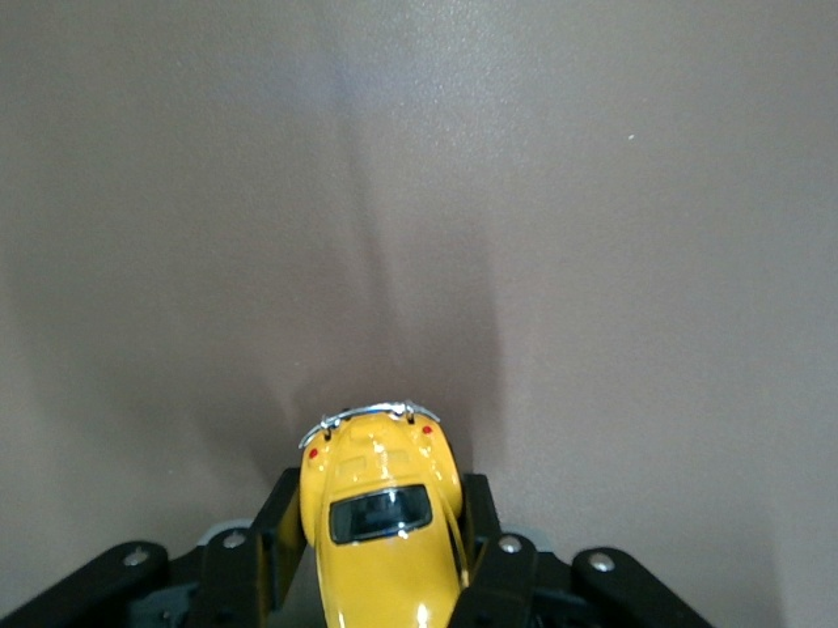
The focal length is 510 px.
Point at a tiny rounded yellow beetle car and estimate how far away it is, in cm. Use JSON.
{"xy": [380, 478], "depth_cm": 13.0}
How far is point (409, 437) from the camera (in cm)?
13.9
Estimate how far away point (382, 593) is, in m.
0.119
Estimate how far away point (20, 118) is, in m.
0.145
